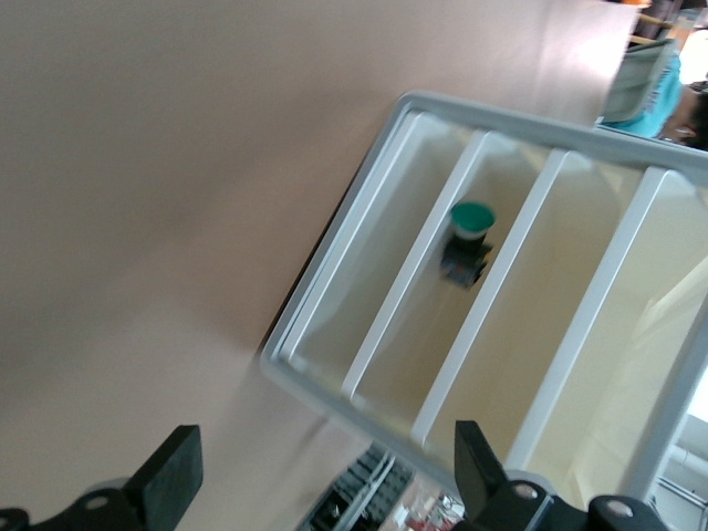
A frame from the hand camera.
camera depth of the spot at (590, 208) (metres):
0.366
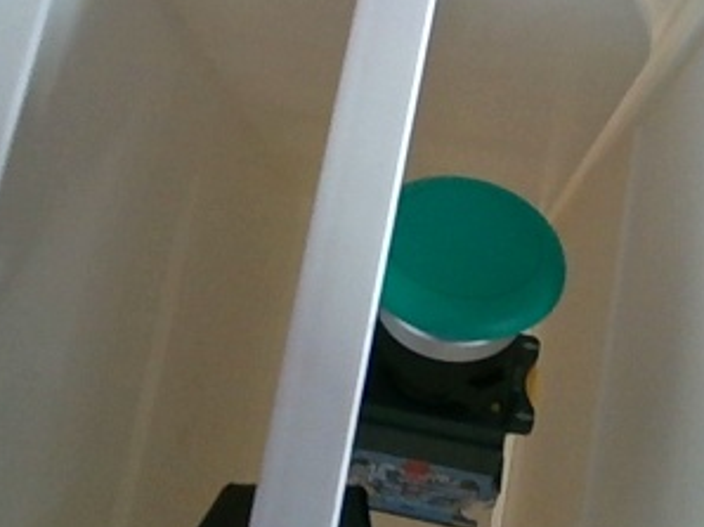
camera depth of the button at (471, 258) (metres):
0.175
